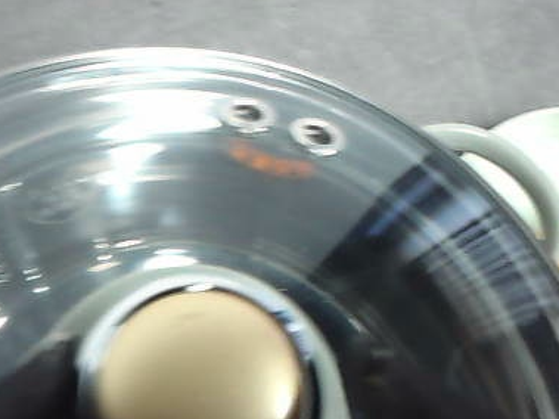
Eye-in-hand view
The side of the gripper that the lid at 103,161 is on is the left.
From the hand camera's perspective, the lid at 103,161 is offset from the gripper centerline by 0.014 m up.
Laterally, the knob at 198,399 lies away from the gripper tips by 0.003 m to the left.
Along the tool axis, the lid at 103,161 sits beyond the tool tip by 0.095 m.
